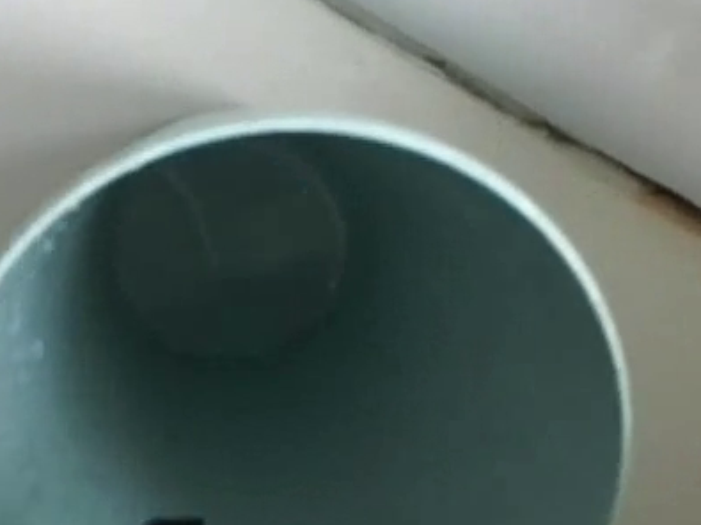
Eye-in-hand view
point (531, 403)/point (378, 289) farther from lens:
Point (378, 289)
farther from camera (point (616, 465) vs point (643, 78)):
Point (643, 78)
farther object (point (229, 48) | point (453, 412)):
Point (229, 48)
